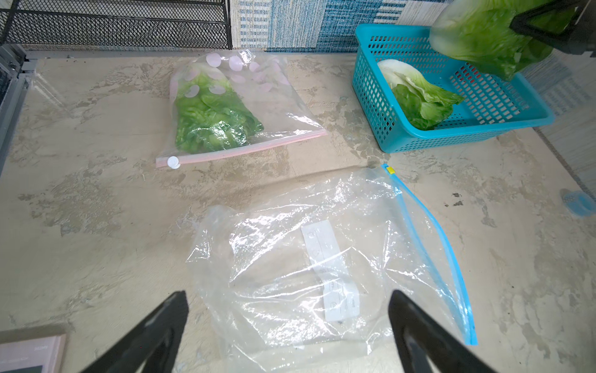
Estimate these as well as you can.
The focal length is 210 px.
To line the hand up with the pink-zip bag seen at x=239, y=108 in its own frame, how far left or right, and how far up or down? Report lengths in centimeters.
7 to the left, 4 up
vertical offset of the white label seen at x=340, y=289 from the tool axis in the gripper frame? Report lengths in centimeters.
19 down
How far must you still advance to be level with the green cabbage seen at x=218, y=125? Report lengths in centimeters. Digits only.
24
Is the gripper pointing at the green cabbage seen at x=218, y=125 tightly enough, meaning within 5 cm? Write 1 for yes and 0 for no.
0
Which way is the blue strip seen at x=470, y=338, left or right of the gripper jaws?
right
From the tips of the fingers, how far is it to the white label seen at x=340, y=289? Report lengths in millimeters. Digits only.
248
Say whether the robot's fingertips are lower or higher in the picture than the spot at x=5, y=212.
lower
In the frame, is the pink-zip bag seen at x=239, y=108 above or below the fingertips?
above
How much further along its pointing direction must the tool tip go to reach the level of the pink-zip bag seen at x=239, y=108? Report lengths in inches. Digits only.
10
